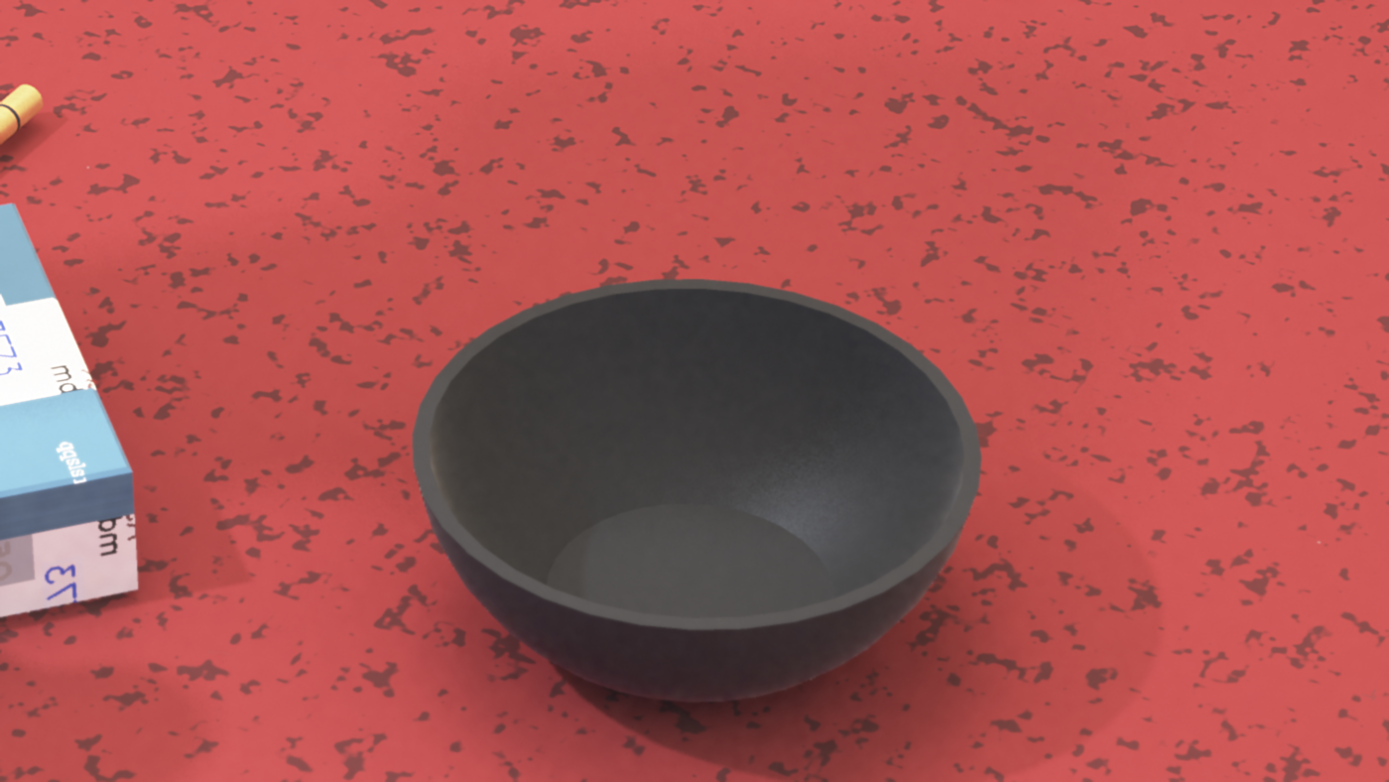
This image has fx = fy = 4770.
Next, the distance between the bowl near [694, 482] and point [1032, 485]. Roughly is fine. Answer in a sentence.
Measured point to point, the bowl near [694, 482] and point [1032, 485] are 6 cm apart.
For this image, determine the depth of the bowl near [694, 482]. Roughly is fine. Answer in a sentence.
In this image, the depth of the bowl near [694, 482] is roughly 87 cm.
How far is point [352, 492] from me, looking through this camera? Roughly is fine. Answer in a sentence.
The depth of point [352, 492] is 87 cm.
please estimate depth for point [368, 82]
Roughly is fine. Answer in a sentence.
Point [368, 82] has a depth from the camera of 98 cm.
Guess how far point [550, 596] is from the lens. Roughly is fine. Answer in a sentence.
In camera coordinates, point [550, 596] has a depth of 79 cm.
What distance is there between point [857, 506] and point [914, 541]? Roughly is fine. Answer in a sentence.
The actual distance between point [857, 506] and point [914, 541] is close to 2 cm.
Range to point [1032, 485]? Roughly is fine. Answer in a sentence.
Looking through the camera, point [1032, 485] is about 88 cm away.
